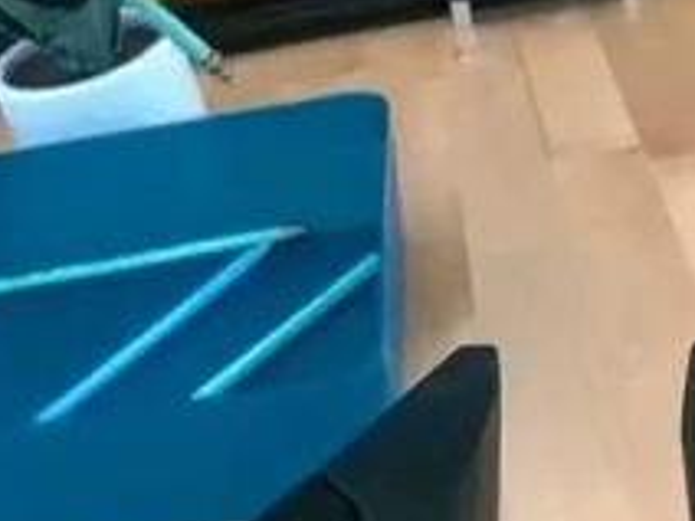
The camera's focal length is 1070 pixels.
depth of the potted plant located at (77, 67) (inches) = 22
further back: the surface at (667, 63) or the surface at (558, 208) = surface at (667, 63)
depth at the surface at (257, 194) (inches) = 20
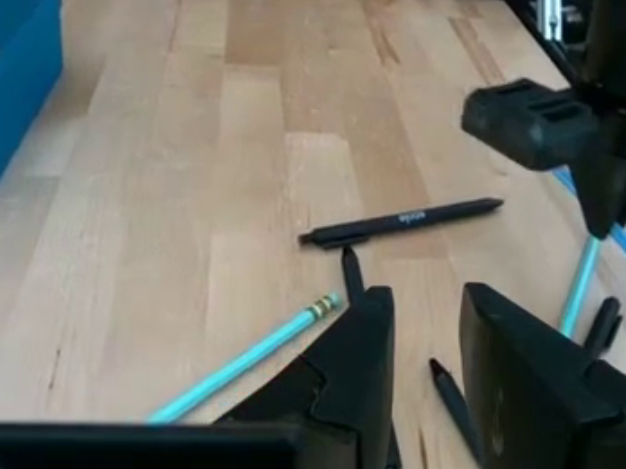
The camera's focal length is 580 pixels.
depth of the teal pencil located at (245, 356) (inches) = 11
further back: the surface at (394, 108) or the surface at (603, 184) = surface at (394, 108)
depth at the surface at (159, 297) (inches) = 12
